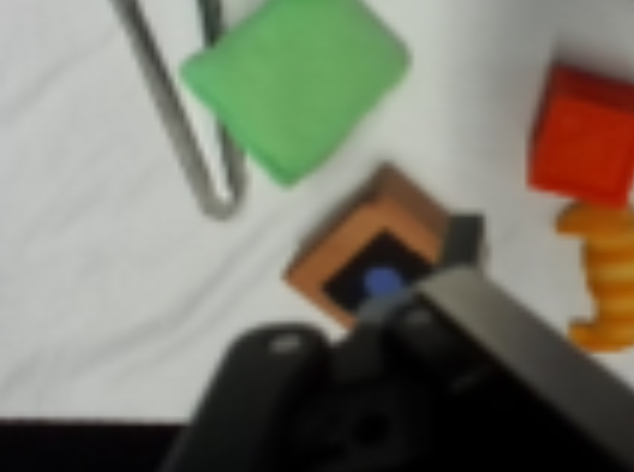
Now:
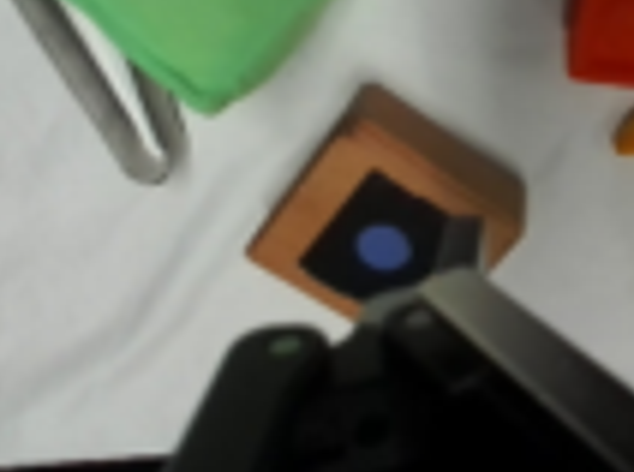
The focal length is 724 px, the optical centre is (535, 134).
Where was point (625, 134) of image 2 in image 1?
[563, 221]
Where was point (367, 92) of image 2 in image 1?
[385, 173]
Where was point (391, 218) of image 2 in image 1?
[393, 263]
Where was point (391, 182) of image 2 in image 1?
[396, 238]
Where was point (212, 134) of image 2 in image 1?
[266, 186]
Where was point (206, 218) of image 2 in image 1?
[250, 245]
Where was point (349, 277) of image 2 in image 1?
[355, 302]
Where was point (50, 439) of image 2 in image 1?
[94, 401]
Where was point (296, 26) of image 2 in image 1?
[348, 132]
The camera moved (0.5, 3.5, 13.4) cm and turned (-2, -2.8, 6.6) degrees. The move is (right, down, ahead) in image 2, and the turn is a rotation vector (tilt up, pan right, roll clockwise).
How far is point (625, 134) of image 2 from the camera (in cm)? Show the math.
Same point in image 1: (563, 221)
Lens distortion: small
Corrected for the turn = (563, 221) rotated by (2, 2.8, -6.6) degrees = (607, 190)
Disparity in y = 190 - 134 = 56 px
Pixels from centre = 190 - 134 = 56 px
Depth = (focal length * move down - pixels from centre * move ahead) / disparity = (724 * 3.5 - 56 * 13.4) / 56 = (2534 - 750.4) / 56 = 1783.6 / 56 = 31.8 cm
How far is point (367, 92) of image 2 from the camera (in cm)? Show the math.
Same point in image 1: (385, 173)
Lens distortion: small
Corrected for the turn = (385, 173) rotated by (2, 2.8, -6.6) degrees = (426, 162)
Disparity in y = 162 - 92 = 70 px
Pixels from centre = 162 - 134 = 28 px
Depth = (focal length * move down - pixels from centre * move ahead) / disparity = (724 * 3.5 - 28 * 13.4) / 70 = (2534 - 375.2) / 70 = 2158.8 / 70 = 30.8 cm
